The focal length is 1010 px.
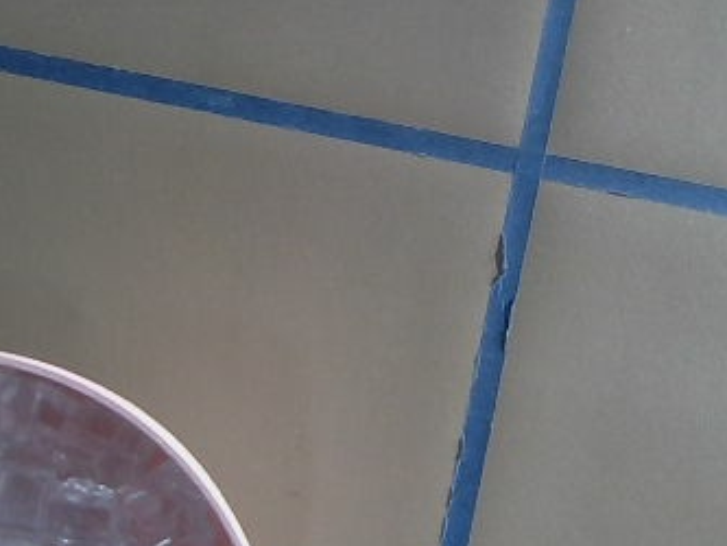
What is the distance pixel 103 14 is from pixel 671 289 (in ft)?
0.799

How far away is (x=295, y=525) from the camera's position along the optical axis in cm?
39.0

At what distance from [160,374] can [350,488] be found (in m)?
0.084

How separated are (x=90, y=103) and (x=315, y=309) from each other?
118 millimetres

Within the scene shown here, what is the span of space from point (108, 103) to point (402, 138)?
0.116 metres

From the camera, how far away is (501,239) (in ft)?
1.281

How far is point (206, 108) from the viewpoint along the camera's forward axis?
1.267ft

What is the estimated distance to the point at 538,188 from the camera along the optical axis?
1.281 ft

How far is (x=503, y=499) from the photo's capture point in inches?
15.45

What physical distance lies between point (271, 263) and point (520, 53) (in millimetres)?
126

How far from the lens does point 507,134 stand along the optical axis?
0.389 metres

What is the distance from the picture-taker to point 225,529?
0.958 feet

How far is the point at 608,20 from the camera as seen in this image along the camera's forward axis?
0.389 meters

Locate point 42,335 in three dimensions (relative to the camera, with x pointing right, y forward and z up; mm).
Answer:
(-123, 386, -24)

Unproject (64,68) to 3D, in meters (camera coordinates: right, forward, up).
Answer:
(-0.117, 0.384, 0.080)

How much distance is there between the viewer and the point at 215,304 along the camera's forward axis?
38.8 cm

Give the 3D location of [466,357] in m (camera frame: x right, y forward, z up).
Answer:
(0.039, 0.391, -0.032)

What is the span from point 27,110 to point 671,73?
9.85 inches
